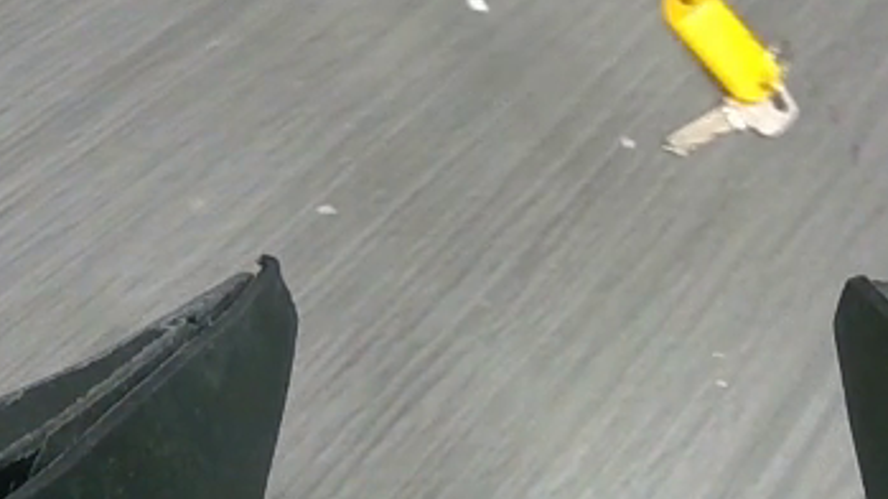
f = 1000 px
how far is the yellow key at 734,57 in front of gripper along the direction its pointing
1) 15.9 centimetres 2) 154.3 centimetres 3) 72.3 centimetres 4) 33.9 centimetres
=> 1
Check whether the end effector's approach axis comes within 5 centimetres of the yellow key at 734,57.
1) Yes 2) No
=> 2
